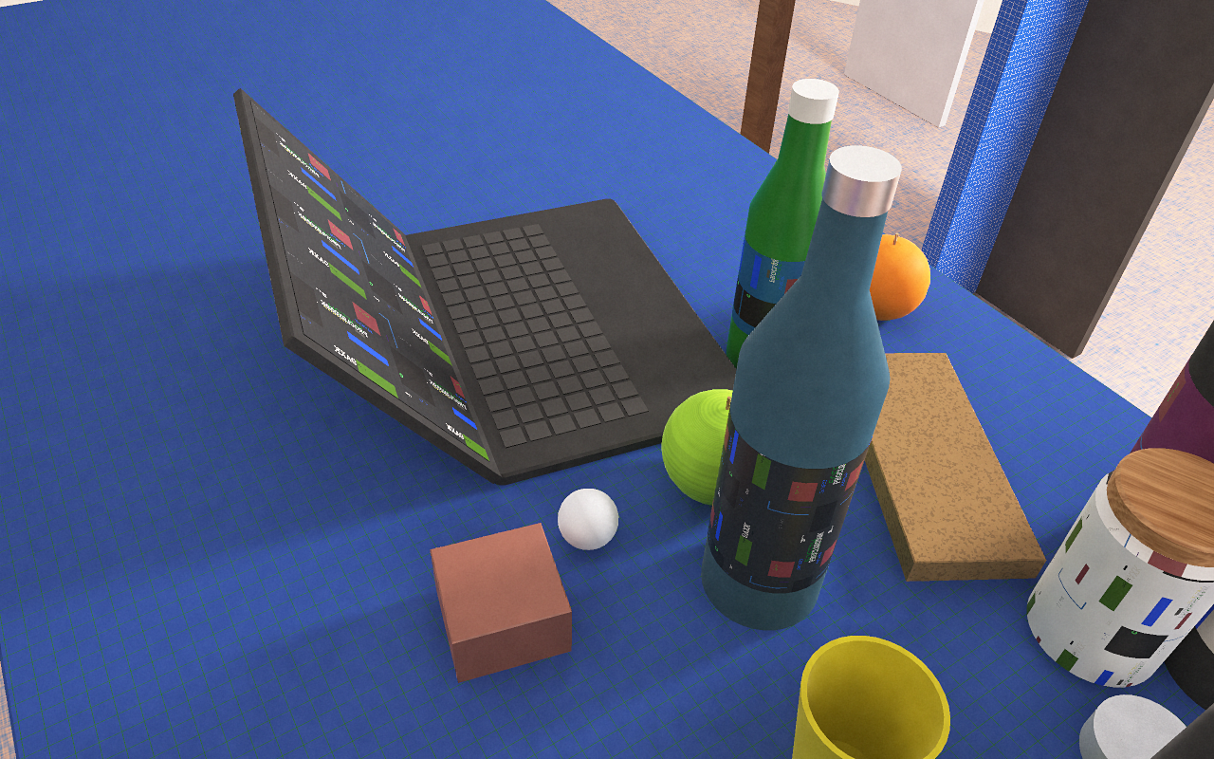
Q1. Need depth of the bottle at 783,211 from the camera. Measure in centimetres. Tell me briefly.
A1. Maybe 63.0 centimeters.

Q2. distance from the bottle at 783,211 to the ball at 588,519 (centimetres)? Tell me briefly.
A2. 25.1 centimeters or so.

Q3. I want to know how far the ball at 588,519 is from the camera. Measure in centimetres. Tell me briefly.
A3. Roughly 57.5 centimeters.

Q4. Looking at this photo, what's the depth of the spot at pixel 158,744 (centimetres)? Tell me briefly.
A4. Roughly 49.7 centimeters.

Q5. Is it more than 80 centimeters from the camera to the box at 945,481? Yes or no?
A5. No.

Q6. Camera-to-spot at pixel 516,252 range (centimetres)? Tell me briefly.
A6. 82.1 centimeters, roughly.

Q7. Measure how far the box at 945,481 and the spot at pixel 158,744 are from each other. Measure in centimetres. Tell me briefly.
A7. Around 51.1 centimeters.

